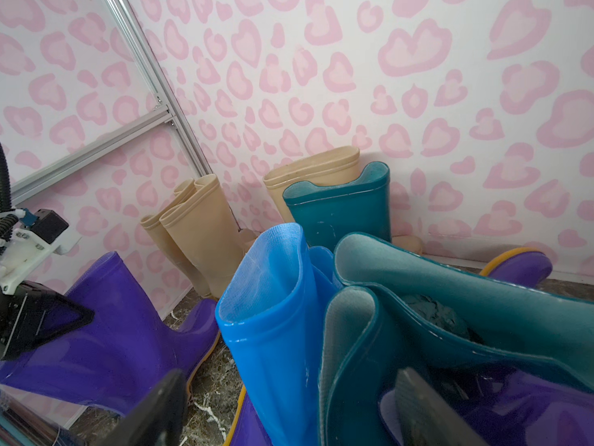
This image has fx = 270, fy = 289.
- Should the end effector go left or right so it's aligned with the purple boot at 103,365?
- left
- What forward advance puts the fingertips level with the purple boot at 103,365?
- approximately 0.200 metres
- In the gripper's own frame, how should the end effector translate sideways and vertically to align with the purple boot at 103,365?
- left by 0.265 metres, then down by 0.247 metres
